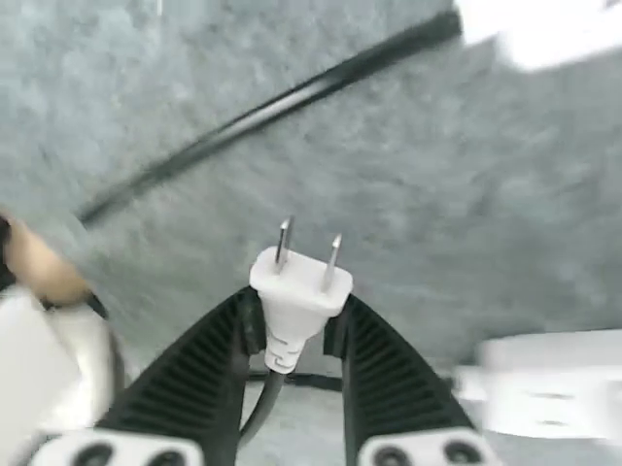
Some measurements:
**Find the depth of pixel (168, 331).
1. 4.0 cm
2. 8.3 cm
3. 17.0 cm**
3.

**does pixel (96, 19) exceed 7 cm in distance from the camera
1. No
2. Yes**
2.

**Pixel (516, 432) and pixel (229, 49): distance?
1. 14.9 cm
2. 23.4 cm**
1.

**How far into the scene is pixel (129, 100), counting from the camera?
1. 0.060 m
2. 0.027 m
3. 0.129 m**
3.

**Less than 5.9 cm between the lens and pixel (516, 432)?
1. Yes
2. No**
2.

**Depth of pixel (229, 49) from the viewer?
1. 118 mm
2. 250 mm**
1.

